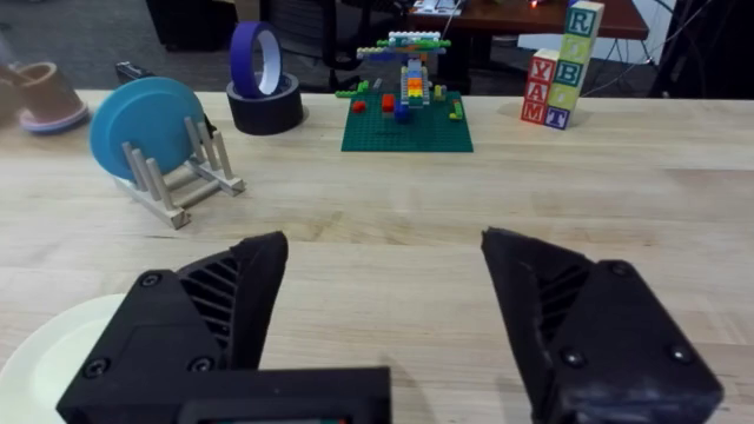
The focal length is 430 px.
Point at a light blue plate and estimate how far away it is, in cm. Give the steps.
Position in the image: (143, 112)
Edges: (97, 110), (190, 144)
Size in pixels = sqrt((190 - 97)^2 + (144 - 110)^2) = 99 px
Physical size ≈ 9.4 cm
Depth = focal length * physical size / size in pixels = 430 * 9.4 / 99 = 40.8 cm
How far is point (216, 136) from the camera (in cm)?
42.6
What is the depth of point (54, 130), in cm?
55.8
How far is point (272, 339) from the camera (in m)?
0.324
